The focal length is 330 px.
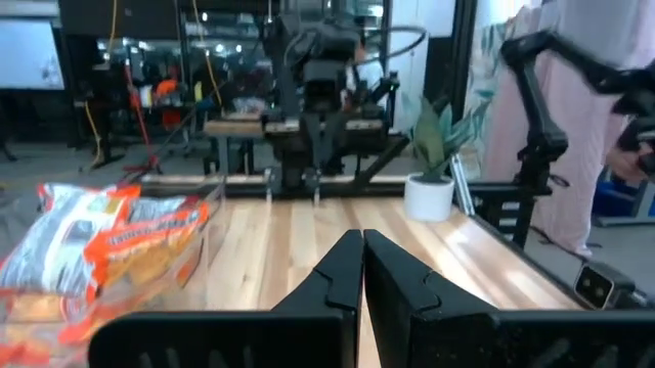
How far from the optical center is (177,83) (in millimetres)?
4295

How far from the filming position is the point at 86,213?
37.0 cm

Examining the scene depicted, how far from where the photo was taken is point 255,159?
10.760ft

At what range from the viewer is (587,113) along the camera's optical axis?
2396 mm

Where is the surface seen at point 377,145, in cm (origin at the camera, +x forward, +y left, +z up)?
(50.0, -7.0, 6.3)

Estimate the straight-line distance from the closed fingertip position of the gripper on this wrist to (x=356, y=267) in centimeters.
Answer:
3.3

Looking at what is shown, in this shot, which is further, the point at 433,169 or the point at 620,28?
the point at 620,28

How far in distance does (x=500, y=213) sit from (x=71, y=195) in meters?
0.885

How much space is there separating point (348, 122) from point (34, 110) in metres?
5.900

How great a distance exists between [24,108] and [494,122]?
612.2cm

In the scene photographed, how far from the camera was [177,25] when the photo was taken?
4.267m

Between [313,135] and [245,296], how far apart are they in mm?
235

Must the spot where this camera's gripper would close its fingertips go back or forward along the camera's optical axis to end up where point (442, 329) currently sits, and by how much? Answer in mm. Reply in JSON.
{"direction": "back", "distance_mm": 61}

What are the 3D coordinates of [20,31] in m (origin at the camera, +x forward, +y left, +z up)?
(4.077, 3.837, 1.936)

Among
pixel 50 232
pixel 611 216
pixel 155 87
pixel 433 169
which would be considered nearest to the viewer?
pixel 50 232

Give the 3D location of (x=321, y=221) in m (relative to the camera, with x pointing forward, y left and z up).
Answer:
(0.662, 0.018, -0.068)

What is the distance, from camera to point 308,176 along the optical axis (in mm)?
809

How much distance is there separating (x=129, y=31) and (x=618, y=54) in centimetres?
504.0

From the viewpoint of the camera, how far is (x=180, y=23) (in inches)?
168.33

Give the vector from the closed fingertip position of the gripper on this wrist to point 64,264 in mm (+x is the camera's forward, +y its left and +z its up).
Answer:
(229, 285, -60)

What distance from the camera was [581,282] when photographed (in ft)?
1.369

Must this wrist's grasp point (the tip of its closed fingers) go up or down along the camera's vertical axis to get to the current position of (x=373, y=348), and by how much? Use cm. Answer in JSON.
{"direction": "down", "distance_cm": 15.5}

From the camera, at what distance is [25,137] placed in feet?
15.119

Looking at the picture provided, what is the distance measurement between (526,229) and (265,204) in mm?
682

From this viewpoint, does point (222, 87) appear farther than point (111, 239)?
Yes

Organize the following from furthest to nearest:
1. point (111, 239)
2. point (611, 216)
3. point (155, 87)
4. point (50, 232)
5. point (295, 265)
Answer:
1. point (155, 87)
2. point (611, 216)
3. point (295, 265)
4. point (50, 232)
5. point (111, 239)
